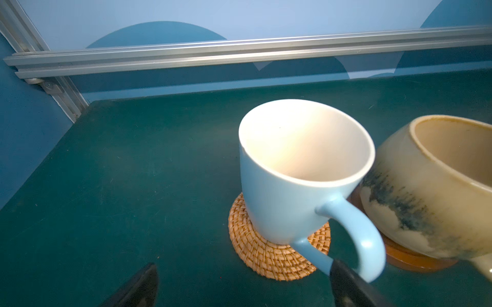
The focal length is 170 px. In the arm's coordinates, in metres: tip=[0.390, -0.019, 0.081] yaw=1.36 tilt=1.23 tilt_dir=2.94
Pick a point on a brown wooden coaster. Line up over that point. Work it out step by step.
Brown wooden coaster: at (274, 260)
Spot straight below the gripper: (242, 295)
Error right in the picture ≈ 0.030 m
Error up in the picture ≈ 0.024 m
Picture right, in the arm's axes = (cos(yaw), sin(yaw)) = (cos(1.36), sin(1.36)) = (0.209, 0.978)
Picture up, in the arm's axes = (-sin(yaw), cos(yaw)) = (-0.978, 0.209)
Move = error right × picture right + error up × picture up = 0.030 × (0.209, 0.978) + 0.024 × (-0.978, 0.209) = (-0.017, 0.034) m
New position = tip + move = (0.390, -0.019) + (-0.017, 0.034) = (0.373, 0.015) m
Length of the move = √((-0.017)² + 0.034²) = 0.038 m
Lined up already (within 0.02 m)? 0.038 ≥ 0.02, so no
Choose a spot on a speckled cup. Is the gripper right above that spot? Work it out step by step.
Speckled cup: at (426, 191)
Spot straight below the gripper: (242, 295)
Error right in the picture ≈ 0.120 m
Error up in the picture ≈ 0.038 m
Picture right, in the arm's axes = (cos(yaw), sin(yaw)) = (cos(1.36), sin(1.36)) = (0.209, 0.978)
Picture up, in the arm's axes = (-sin(yaw), cos(yaw)) = (-0.978, 0.209)
Move = error right × picture right + error up × picture up = 0.120 × (0.209, 0.978) + 0.038 × (-0.978, 0.209) = (-0.012, 0.125) m
New position = tip + move = (0.390, -0.019) + (-0.012, 0.125) = (0.378, 0.106) m
Length of the move = √((-0.012)² + 0.125²) = 0.126 m
Lined up (within 0.02 m)? 0.126 ≥ 0.02, so no
